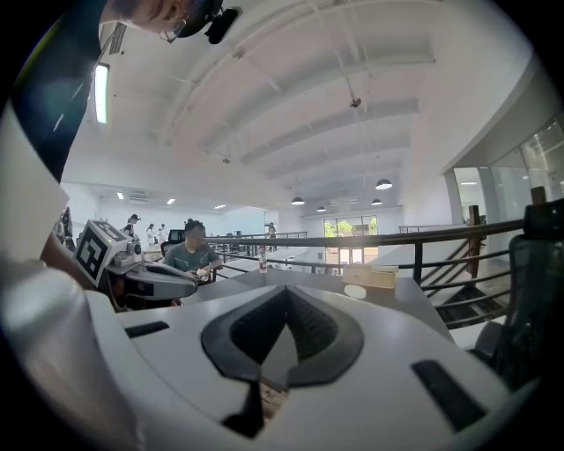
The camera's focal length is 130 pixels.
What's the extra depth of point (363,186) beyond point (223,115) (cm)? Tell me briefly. Point (363,186) sits 304 cm further back.
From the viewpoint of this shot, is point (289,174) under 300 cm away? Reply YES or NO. NO
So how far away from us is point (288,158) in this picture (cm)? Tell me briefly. Roughly 467 cm.
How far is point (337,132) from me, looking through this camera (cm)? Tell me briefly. Estimated at 331 cm.
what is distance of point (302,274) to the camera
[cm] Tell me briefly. Looks like 99 cm.
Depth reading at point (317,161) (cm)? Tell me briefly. Maybe 465 cm.
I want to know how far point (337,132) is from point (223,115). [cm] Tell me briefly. They're about 308 cm apart.
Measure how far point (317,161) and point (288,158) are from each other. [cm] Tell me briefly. Approximately 109 cm.
